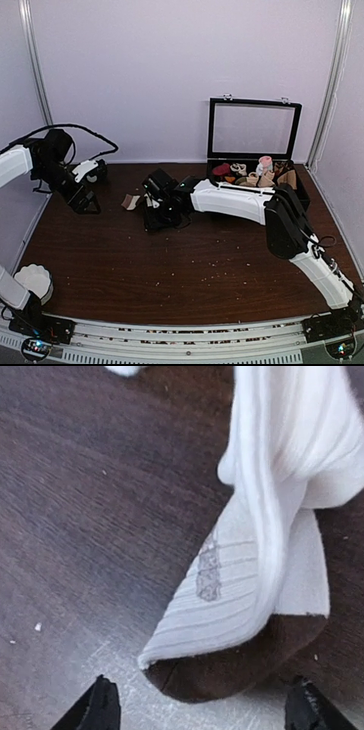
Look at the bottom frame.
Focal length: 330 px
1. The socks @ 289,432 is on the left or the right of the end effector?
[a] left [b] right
[b]
